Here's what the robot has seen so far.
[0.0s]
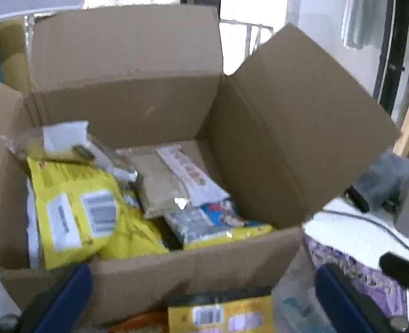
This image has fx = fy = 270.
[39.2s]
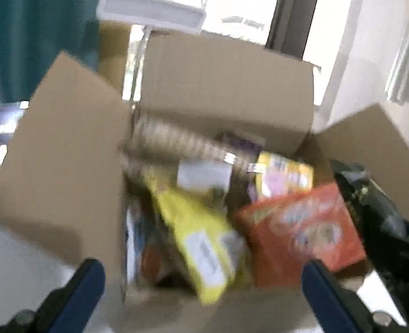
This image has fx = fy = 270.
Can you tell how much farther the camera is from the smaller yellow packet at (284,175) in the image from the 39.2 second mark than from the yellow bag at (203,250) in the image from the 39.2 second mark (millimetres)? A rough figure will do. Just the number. 152
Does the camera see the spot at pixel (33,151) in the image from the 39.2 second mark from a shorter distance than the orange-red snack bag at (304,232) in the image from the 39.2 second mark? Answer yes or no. Yes.
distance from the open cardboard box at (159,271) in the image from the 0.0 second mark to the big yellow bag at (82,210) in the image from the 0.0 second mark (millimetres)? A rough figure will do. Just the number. 72
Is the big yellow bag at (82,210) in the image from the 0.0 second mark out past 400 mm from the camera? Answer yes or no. No.
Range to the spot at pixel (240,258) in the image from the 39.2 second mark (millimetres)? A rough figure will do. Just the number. 226
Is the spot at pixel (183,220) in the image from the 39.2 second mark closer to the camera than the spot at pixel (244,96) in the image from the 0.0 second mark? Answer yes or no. Yes.
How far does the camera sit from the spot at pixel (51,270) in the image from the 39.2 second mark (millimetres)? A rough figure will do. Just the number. 293
